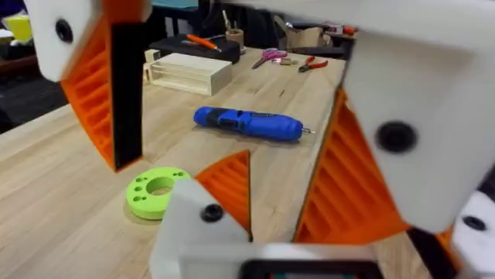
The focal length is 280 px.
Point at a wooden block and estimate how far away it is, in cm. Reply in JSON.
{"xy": [186, 73], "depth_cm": 69.5}
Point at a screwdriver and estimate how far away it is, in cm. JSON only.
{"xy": [271, 126], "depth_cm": 49.3}
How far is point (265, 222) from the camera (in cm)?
36.1
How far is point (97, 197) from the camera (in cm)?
39.4
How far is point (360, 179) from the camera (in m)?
0.115
